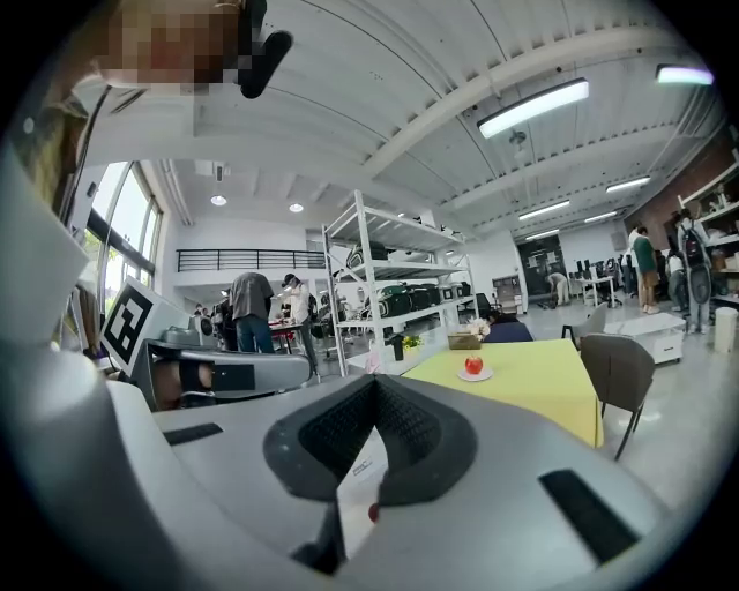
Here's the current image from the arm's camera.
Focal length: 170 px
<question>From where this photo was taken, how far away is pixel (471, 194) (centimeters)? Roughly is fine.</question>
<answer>approx. 273cm</answer>
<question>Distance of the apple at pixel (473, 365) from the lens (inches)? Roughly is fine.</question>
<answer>approx. 26in</answer>
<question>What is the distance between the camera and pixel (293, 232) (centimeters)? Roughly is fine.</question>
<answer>approx. 692cm</answer>
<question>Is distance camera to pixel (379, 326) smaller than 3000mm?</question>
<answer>yes</answer>
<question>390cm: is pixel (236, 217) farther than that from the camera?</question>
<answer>yes</answer>
